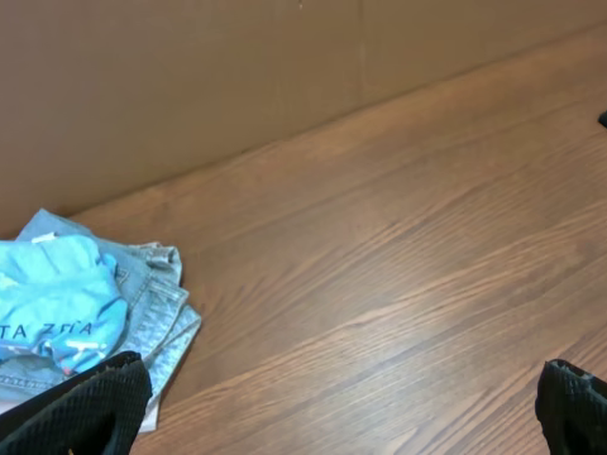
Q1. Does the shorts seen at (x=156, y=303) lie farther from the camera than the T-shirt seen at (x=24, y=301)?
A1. Yes.

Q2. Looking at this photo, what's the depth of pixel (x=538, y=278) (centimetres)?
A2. The depth is 58.9 cm.

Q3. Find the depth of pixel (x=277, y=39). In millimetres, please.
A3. Depth: 623 mm.

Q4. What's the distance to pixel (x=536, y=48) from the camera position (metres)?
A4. The depth is 0.853 m.

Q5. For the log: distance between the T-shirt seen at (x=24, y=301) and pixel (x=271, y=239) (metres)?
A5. My estimate is 0.327 m.

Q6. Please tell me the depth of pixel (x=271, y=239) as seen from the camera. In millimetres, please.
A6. I'd say 677 mm.

